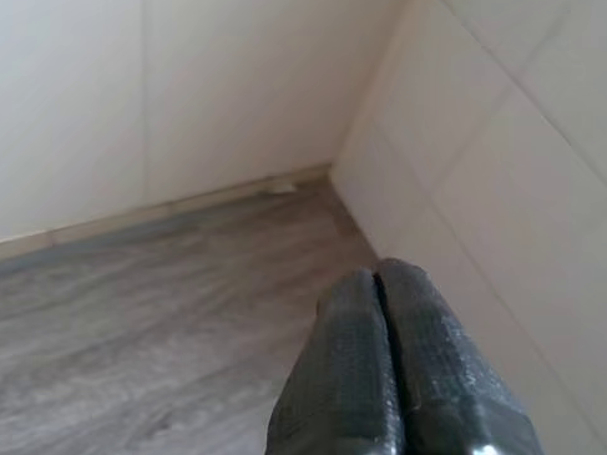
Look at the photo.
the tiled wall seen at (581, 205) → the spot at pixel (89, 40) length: 58.7 centimetres
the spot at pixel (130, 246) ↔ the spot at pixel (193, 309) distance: 15.6 centimetres
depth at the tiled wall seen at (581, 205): 57.7 centimetres
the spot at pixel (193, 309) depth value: 83.2 centimetres
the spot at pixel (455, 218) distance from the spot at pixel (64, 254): 63.2 centimetres
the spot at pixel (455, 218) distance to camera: 77.2 centimetres
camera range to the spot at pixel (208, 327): 82.2 centimetres
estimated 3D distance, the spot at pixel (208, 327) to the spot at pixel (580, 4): 67.4 centimetres
